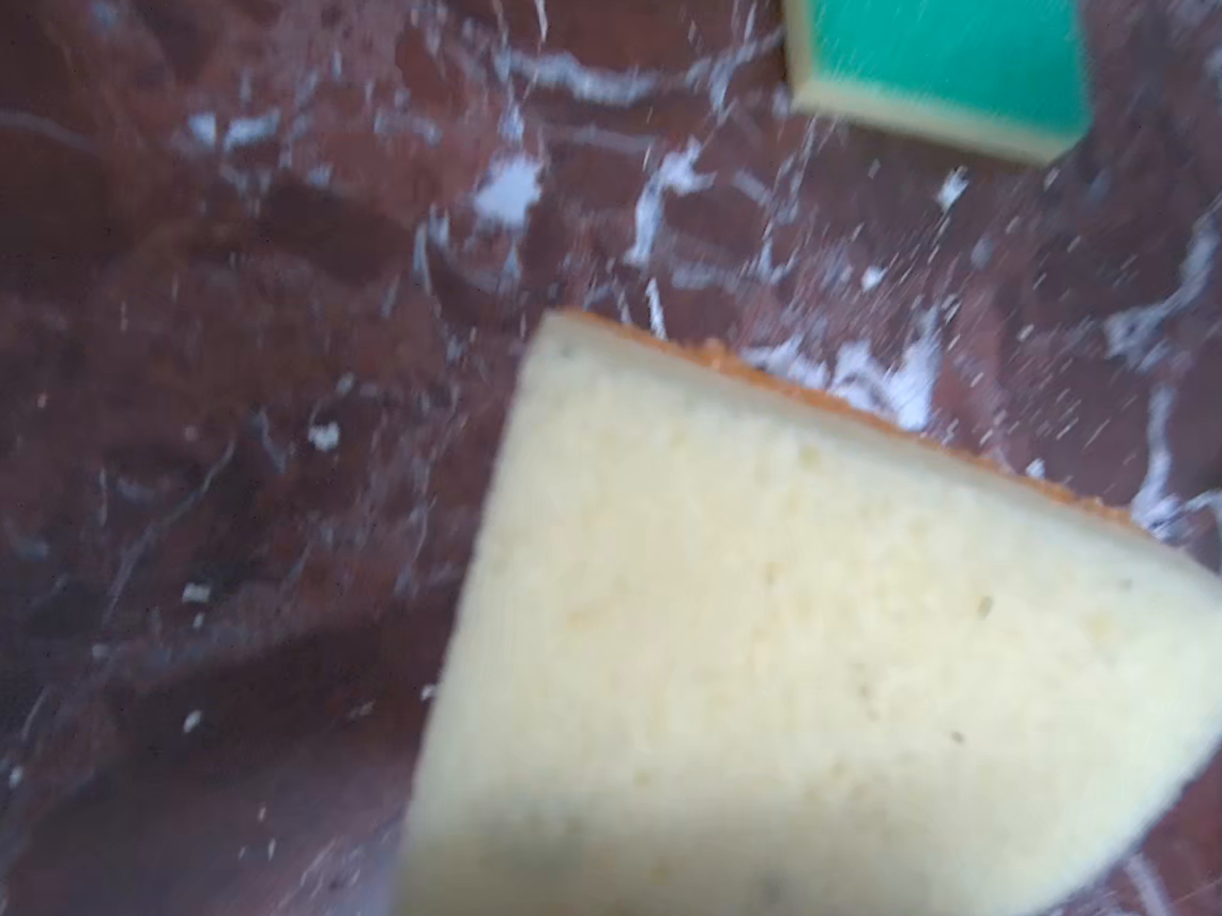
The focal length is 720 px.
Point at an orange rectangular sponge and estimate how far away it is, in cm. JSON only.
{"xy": [770, 677], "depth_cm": 5.5}
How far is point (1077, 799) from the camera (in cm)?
6.2
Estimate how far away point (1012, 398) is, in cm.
25.8
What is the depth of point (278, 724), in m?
0.163
